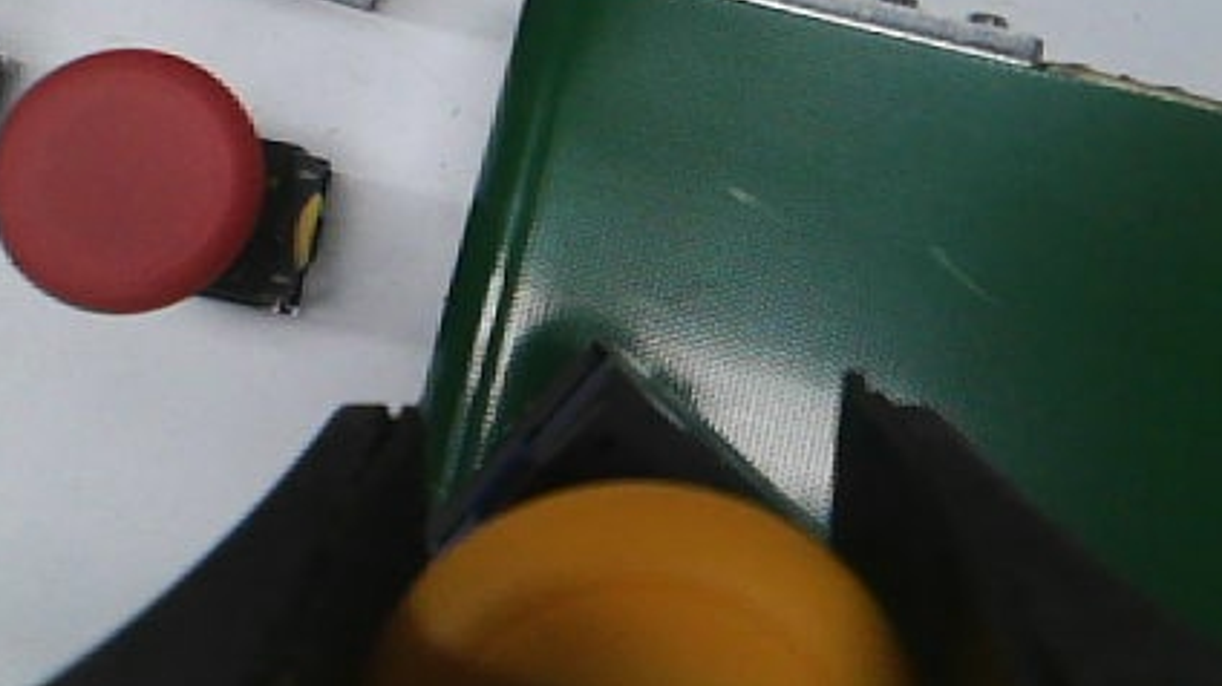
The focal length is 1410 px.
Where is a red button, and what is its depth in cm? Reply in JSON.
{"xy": [125, 174], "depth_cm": 20.2}
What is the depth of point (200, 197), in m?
0.20
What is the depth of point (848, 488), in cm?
13.4
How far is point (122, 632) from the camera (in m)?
0.09
